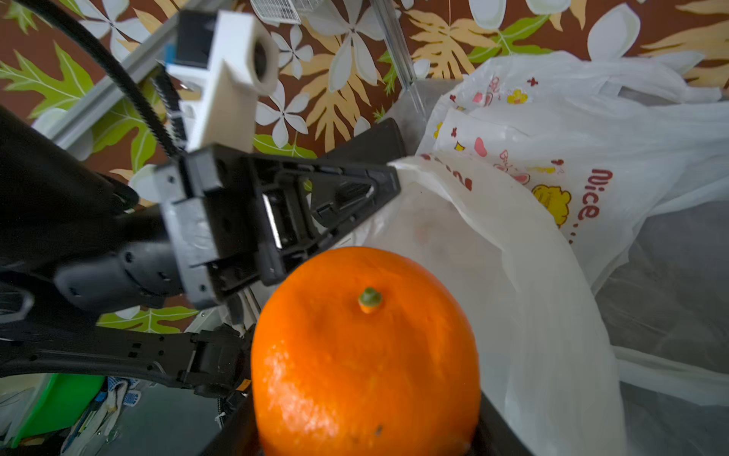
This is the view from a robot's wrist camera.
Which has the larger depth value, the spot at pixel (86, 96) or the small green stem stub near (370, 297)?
The spot at pixel (86, 96).
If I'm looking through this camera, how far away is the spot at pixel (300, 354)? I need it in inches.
2.5 inches.
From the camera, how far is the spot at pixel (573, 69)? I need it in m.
0.431 meters.
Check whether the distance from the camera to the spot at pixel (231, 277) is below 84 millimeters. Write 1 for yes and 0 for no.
0
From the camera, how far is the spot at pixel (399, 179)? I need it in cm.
14.6 centimeters.
